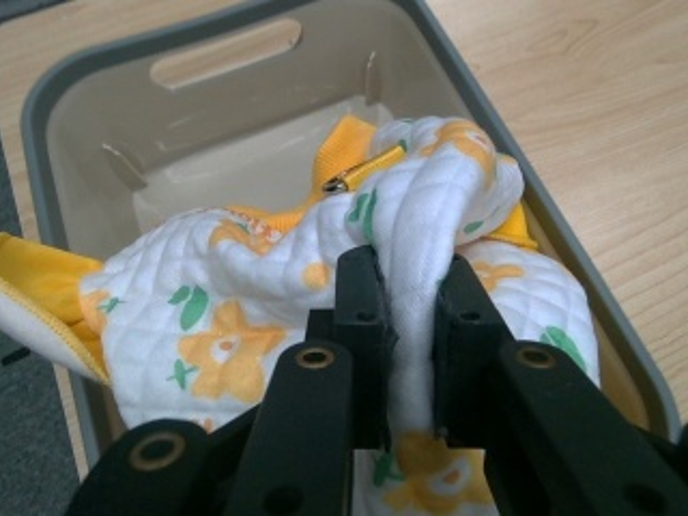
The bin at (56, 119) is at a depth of 9 in.
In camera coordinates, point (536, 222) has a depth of 8 in.
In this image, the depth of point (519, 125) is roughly 12 in.
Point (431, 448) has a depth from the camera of 3 in.
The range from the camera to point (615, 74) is 12 in.
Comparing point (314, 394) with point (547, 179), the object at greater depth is point (547, 179).
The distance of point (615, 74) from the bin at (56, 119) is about 13 in.
